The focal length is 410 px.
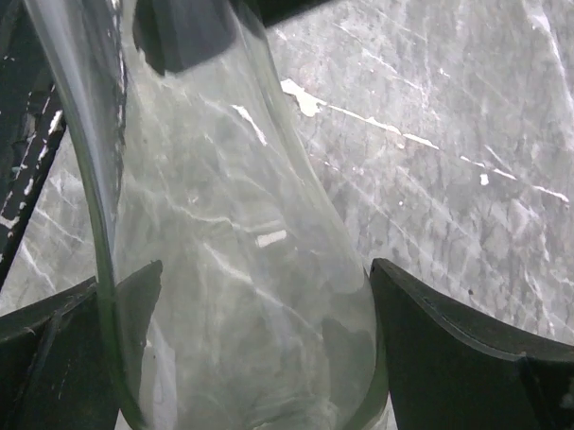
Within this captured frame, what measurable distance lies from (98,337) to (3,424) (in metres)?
0.037

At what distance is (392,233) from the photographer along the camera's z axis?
26.0cm

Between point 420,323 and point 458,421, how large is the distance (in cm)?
2.5

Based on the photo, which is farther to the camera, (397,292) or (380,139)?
(380,139)

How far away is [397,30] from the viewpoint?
27.0cm

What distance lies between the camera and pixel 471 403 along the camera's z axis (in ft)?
0.244

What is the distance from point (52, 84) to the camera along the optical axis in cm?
23.3

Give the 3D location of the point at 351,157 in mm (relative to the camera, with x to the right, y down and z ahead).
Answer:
(40, -36, 259)

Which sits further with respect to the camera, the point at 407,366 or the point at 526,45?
the point at 526,45

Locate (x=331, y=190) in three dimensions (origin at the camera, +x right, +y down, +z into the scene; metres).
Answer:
(0.027, -0.015, 0.255)

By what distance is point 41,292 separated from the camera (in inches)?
8.83

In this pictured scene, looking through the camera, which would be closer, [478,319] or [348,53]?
[478,319]

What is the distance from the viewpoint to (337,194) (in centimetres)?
25.5

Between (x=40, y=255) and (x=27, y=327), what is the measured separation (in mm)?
167

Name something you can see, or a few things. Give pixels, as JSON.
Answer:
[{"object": "clear glass wine bottle", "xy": [244, 229]}]

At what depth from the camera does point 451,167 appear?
0.883 ft

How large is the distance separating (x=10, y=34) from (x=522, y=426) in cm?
29.0

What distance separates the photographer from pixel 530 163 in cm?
27.9
